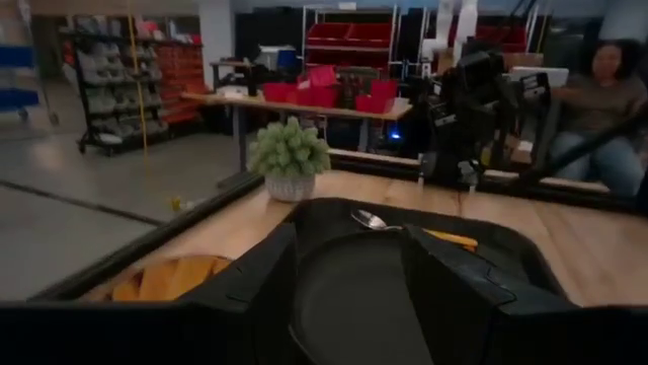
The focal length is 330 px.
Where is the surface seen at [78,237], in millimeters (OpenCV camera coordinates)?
(-1673, 350, 2191)

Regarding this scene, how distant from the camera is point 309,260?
398mm

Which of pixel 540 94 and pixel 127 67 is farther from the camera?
pixel 127 67

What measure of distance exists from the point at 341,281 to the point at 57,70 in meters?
6.333

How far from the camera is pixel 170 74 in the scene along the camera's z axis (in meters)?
4.621

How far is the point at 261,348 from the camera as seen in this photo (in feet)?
0.215

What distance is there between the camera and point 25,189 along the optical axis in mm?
2902

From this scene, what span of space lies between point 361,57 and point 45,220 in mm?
4106

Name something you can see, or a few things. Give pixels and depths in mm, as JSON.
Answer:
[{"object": "seated person", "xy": [605, 96], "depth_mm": 2164}]

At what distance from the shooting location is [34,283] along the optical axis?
5.745 ft

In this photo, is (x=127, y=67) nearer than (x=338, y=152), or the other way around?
(x=338, y=152)

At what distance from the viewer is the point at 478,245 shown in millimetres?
495

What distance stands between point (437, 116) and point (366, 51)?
4565 mm

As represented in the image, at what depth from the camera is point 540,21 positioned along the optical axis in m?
4.025

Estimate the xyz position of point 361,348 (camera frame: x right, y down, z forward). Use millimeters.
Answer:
(33, 152, 305)

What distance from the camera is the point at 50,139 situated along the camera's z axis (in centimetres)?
432.7

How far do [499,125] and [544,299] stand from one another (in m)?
0.554

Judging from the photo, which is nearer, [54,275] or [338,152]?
[338,152]
